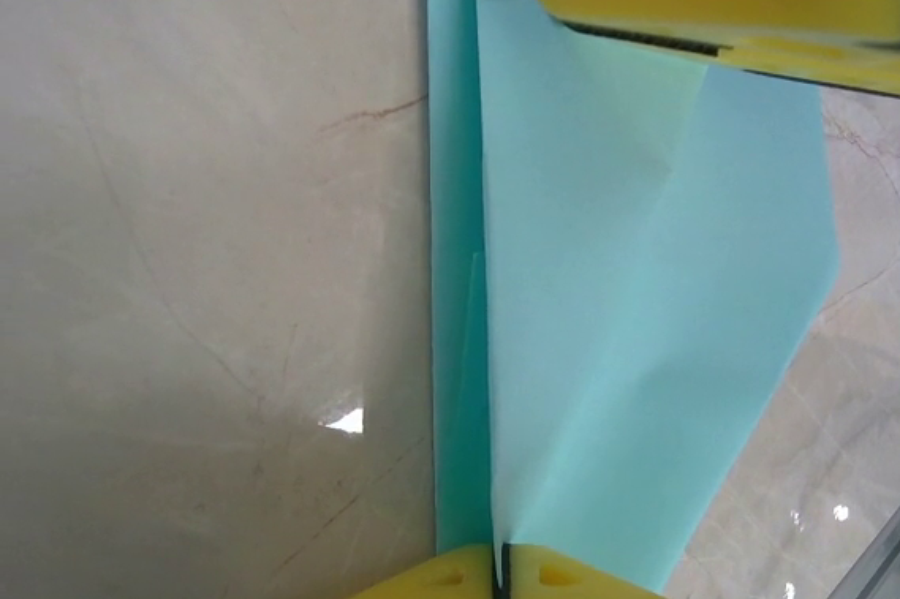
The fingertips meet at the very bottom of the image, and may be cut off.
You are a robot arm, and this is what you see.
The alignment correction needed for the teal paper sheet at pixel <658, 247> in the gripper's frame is 28 millimeters right and 40 millimeters up.
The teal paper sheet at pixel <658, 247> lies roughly 61 millimeters from the fingertips.
